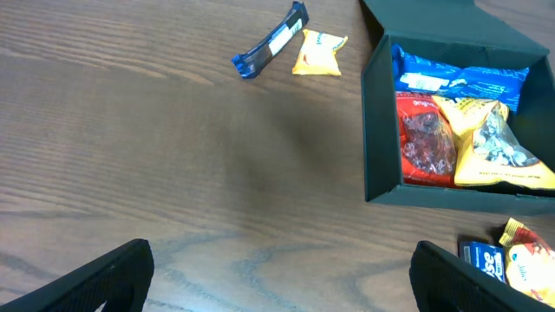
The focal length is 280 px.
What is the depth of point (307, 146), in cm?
34.8
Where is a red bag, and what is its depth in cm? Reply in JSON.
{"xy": [428, 152], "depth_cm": 31.3}
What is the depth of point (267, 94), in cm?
36.9
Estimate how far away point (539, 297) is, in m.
0.29
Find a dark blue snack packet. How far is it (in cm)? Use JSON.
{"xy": [249, 61], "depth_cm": 35.4}
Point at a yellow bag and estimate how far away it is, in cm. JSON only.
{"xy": [316, 61], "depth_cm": 36.5}
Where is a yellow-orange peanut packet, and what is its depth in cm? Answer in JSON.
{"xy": [529, 252], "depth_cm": 29.4}
